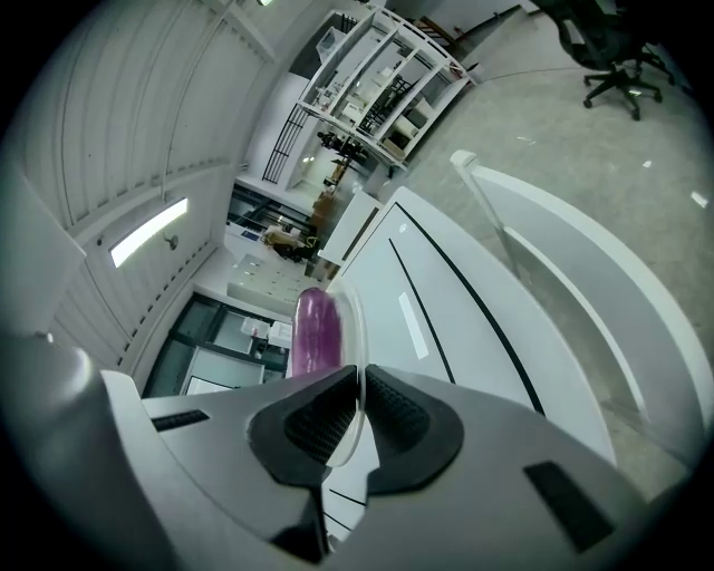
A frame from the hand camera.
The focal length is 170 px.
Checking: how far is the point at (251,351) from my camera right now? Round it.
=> About 252 centimetres.
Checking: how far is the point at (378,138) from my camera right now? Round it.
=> About 182 centimetres.
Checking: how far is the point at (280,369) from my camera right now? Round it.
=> About 265 centimetres.
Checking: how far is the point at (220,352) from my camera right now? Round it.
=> About 219 centimetres.
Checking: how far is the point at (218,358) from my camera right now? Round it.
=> About 214 centimetres.
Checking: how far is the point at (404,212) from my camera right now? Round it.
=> About 38 centimetres.
